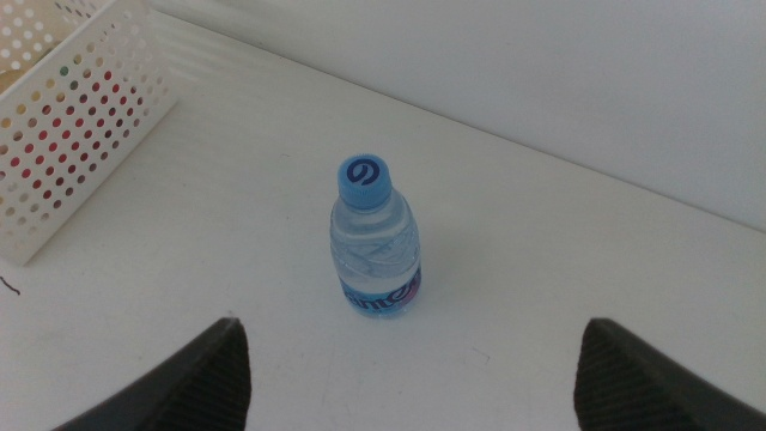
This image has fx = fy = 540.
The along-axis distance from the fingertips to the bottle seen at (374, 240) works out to 21.6 cm.
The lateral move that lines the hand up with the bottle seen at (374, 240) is 1.2 cm left.
